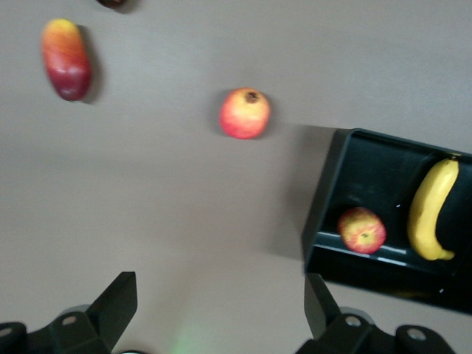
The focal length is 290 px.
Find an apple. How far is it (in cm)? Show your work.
Location: (361, 231)
Opposite edges: (346, 245), (376, 215)
Span in the image = sqrt((376 - 346)**2 + (245 - 215)**2) = 42 px
True span ~ 7.0 cm
Depth = focal length * true span / span in the image = 290 * 7.0 / 42 = 48.3 cm
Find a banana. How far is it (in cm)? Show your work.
Location: (431, 210)
Opposite edges: (429, 260), (435, 164)
Span in the image = sqrt((435 - 429)**2 + (260 - 164)**2) = 96 px
True span ~ 16.9 cm
Depth = focal length * true span / span in the image = 290 * 16.9 / 96 = 51.1 cm
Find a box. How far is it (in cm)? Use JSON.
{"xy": [324, 192], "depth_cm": 44.0}
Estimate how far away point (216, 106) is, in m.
0.49
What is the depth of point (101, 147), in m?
0.52
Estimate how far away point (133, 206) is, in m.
0.55
